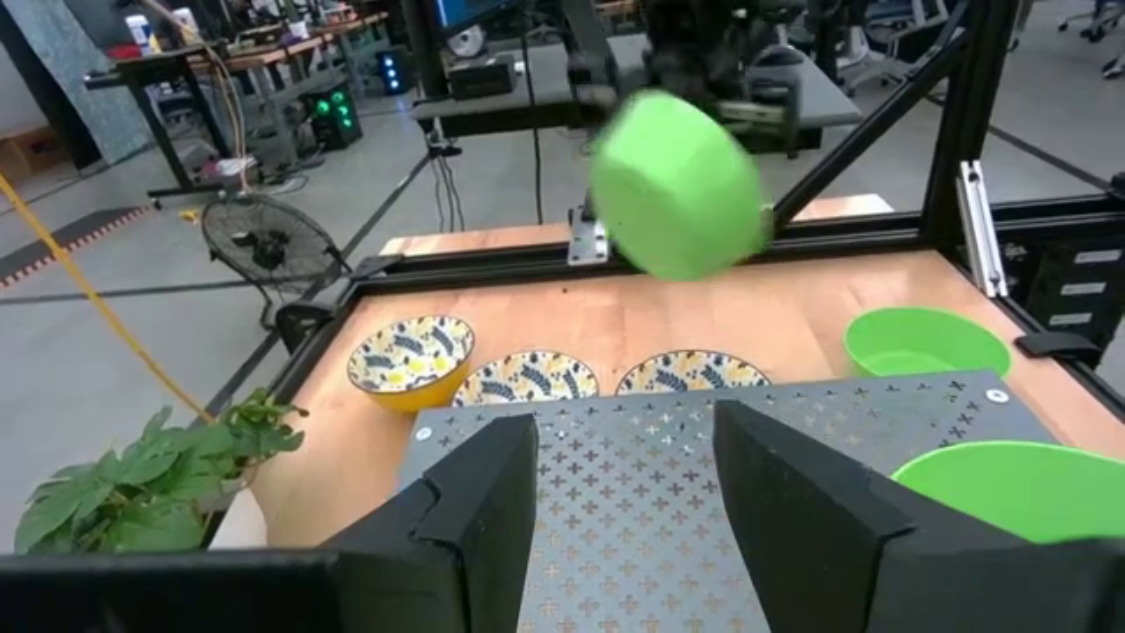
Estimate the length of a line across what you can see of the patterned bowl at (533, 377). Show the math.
True size: about 11.8 cm
Opposite edges: (466, 380), (591, 372)
Apparent size = sqrt((591 - 466)^2 + (380 - 372)^2) = 125 px
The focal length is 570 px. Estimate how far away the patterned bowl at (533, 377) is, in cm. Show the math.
Distance from the camera = focal length * true size / apparent size = 570 * 11.8 / 125 = 53.8 cm
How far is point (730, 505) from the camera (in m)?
0.096
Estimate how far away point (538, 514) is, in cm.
27.5
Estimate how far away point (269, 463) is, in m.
0.519
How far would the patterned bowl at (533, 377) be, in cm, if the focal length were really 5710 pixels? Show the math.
Distance from the camera = focal length * true size / apparent size = 5710 * 11.8 / 125 = 539.0 cm
